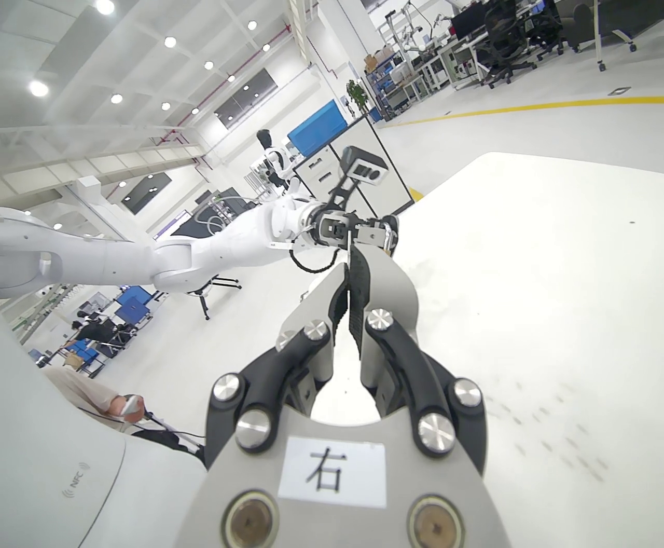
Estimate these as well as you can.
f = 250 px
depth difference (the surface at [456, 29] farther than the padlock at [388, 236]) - 3565 millimeters
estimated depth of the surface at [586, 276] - 264 millimeters
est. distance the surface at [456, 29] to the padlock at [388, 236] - 5561 millimeters
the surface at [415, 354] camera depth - 77 millimeters
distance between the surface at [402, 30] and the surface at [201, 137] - 5560 millimeters
